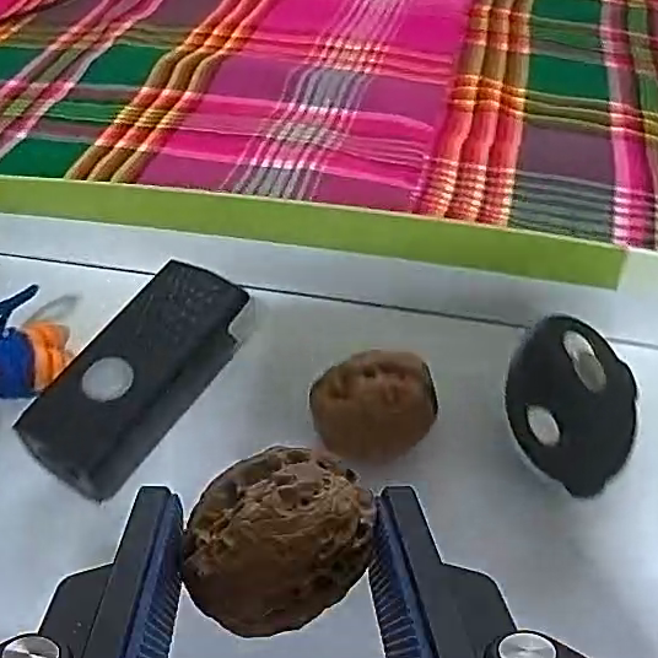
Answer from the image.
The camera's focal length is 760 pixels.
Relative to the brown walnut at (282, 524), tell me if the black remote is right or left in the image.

left

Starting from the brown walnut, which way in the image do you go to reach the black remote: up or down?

up

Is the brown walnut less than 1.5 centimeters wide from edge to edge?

No

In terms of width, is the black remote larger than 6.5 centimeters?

No

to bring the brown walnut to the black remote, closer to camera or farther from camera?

farther

